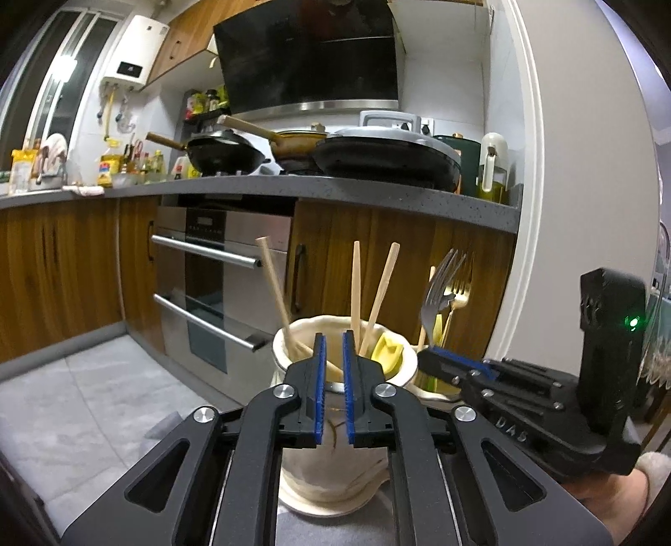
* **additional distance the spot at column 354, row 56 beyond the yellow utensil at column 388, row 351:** 23 inches
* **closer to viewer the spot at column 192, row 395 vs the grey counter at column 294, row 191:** the grey counter at column 294, row 191
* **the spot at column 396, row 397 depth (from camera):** 3 inches
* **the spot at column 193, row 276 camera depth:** 27 inches
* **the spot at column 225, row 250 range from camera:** 24 inches
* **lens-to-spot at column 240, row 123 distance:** 22 inches
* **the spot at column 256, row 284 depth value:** 24 inches
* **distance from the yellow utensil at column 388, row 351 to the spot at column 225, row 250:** 23 inches
